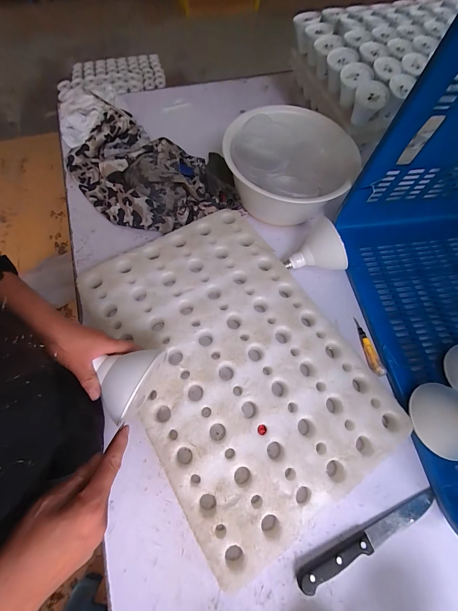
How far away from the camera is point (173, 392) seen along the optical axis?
1.371 ft

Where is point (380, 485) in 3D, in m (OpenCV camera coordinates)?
(0.243, 0.288, 0.411)

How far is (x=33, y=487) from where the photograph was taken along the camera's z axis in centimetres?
22.2

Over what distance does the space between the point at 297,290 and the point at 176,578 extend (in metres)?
0.480

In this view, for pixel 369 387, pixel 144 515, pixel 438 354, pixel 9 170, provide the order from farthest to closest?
1. pixel 9 170
2. pixel 438 354
3. pixel 369 387
4. pixel 144 515

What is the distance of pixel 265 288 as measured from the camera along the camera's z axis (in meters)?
0.507

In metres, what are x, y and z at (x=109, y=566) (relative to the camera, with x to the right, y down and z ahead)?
(-0.164, 0.359, 0.354)

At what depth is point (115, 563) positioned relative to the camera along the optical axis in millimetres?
356

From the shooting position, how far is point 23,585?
0.617 ft

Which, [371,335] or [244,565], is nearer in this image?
[244,565]

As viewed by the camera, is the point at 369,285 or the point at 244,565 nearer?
the point at 244,565

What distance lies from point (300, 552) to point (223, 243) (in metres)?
0.533

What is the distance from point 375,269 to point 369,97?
0.332 meters

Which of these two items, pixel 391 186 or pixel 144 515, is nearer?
pixel 144 515

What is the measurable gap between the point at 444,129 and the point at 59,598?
1.637m

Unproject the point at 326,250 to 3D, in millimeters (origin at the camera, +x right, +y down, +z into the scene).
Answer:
(191, -107, 500)

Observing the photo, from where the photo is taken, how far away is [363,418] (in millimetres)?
415

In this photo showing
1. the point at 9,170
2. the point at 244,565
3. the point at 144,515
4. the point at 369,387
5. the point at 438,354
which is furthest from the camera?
the point at 9,170

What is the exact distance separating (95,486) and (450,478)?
0.504 meters

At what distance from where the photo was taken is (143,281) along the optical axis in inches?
19.71

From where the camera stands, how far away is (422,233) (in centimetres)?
57.6

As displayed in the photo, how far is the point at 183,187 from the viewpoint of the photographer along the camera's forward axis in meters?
0.576

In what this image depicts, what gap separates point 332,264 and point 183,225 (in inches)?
12.82
